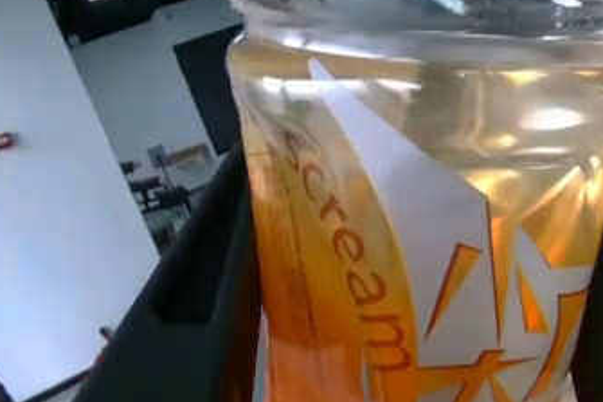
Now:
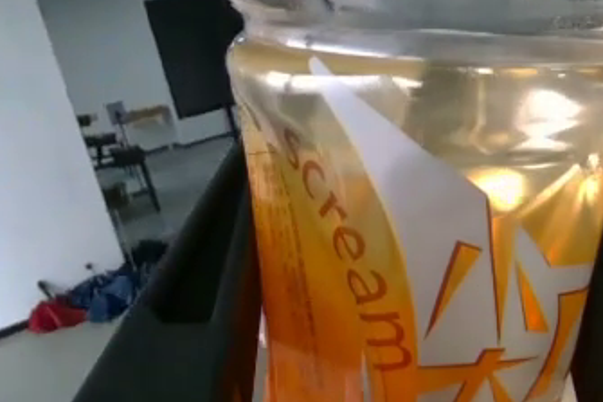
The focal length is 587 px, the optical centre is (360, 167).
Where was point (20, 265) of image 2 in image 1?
[81, 313]
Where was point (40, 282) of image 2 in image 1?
[102, 328]
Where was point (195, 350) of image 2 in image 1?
on the gripper
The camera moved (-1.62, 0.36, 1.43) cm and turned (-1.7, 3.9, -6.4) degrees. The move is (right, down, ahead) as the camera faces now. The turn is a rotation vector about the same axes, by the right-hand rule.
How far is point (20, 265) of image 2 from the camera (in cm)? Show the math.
Match in image 1: (81, 313)
Lens distortion: small
Corrected for the turn = (81, 313) rotated by (1.7, -3.9, 6.4) degrees = (18, 265)
Parallax in x = 18 - 20 = -2 px, too small to triangulate
Depth ≈ 301.9 cm
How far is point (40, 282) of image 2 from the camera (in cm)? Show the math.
Match in image 1: (102, 328)
Lens distortion: small
Corrected for the turn = (102, 328) rotated by (1.7, -3.9, 6.4) degrees = (39, 282)
Parallax in x = 39 - 40 = -1 px, too small to triangulate
Depth ≈ 306.1 cm
